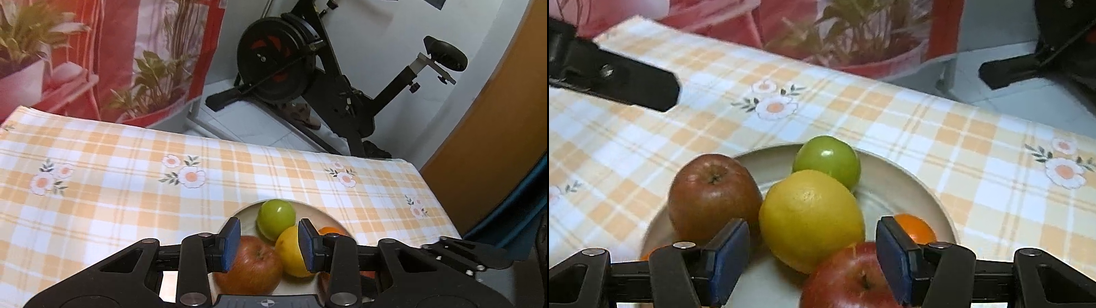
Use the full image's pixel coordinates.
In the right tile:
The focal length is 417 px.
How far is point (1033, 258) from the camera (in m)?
0.083
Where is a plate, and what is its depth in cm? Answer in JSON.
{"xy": [904, 185], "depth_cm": 27.4}
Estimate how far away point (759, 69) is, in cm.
45.0
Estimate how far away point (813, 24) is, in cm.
80.7
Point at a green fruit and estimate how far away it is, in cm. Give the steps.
Pixel: (827, 160)
Edges: (799, 150), (861, 171)
Span in the image = sqrt((861 - 799)**2 + (171 - 150)**2) = 65 px
Physical span ~ 4.3 cm
Depth = focal length * physical span / span in the image = 417 * 4.3 / 65 = 27.6 cm
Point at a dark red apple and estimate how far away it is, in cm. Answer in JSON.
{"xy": [714, 199], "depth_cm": 23.0}
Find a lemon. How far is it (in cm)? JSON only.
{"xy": [810, 219], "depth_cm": 21.6}
